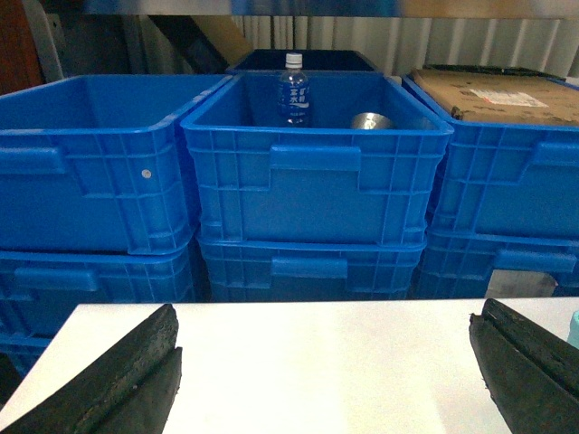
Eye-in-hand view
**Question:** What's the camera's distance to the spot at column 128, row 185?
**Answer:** 0.416 meters

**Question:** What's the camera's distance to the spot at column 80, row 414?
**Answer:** 0.062 meters

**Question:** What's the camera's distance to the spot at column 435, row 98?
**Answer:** 0.585 meters

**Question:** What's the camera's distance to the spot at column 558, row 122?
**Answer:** 0.466 meters

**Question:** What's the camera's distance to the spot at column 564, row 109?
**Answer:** 0.557 meters

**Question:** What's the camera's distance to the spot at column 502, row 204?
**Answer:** 0.496 meters

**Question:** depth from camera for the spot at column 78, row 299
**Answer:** 0.500 meters

